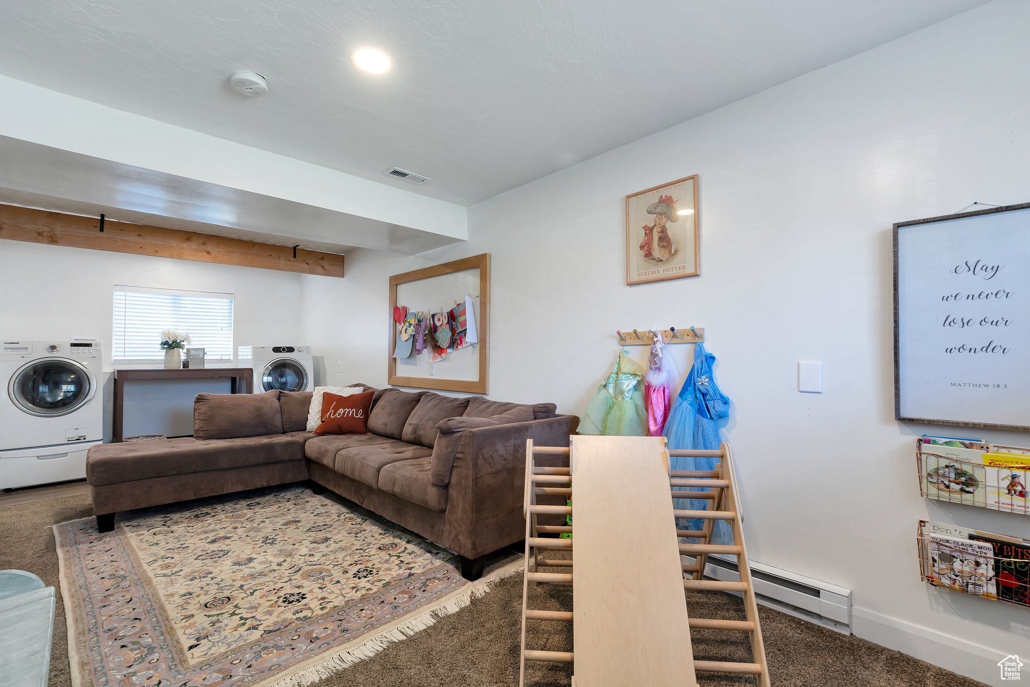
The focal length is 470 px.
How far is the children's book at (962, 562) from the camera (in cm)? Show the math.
Edge pixels: (928, 574), (994, 574)
Real span ≈ 24.1 cm
Span in the image = 994 - 928 = 66 px
Depth = focal length × real span / span in the image = 470 × 24.1 / 66 = 171.6 cm
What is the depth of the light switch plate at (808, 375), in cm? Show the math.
Edge pixels: (810, 361), (810, 393)
Real span ≈ 14.4 cm
Span in the image = 393 - 361 = 32 px
Depth = focal length × real span / span in the image = 470 × 14.4 / 32 = 211.5 cm
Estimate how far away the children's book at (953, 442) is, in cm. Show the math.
Edge pixels: (921, 439), (985, 444)
Real span ≈ 23.9 cm
Span in the image = √((985 - 921)² + (444 - 439)²) = 64 px
Depth = focal length × real span / span in the image = 470 × 23.9 / 64 = 175.5 cm
